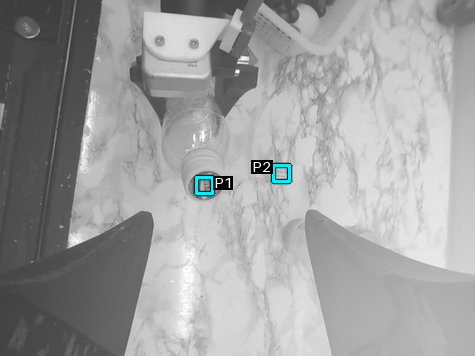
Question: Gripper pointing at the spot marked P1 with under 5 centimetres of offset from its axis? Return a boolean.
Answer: True

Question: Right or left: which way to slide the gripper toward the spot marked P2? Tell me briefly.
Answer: Should be right.

